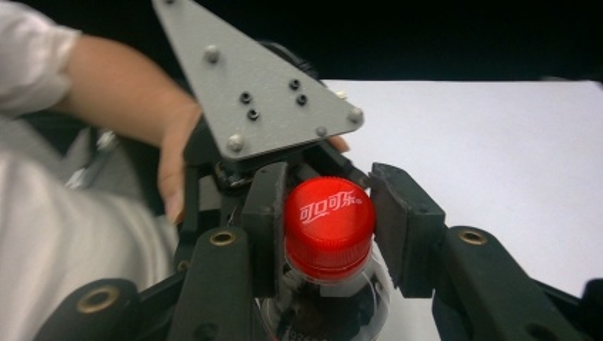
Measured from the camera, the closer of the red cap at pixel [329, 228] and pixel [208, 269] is pixel [208, 269].
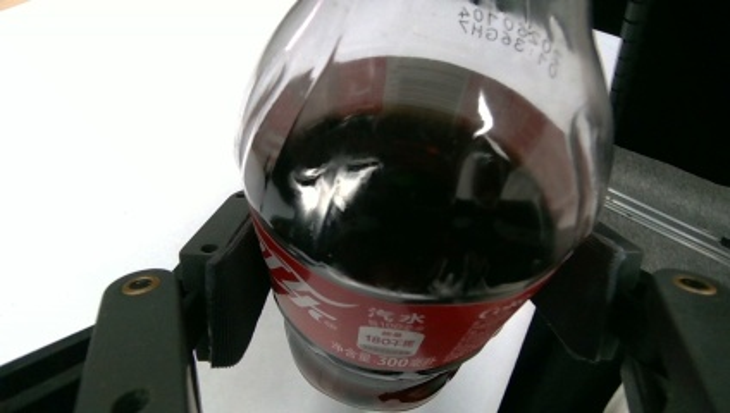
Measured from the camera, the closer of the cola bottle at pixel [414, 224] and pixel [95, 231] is the cola bottle at pixel [414, 224].
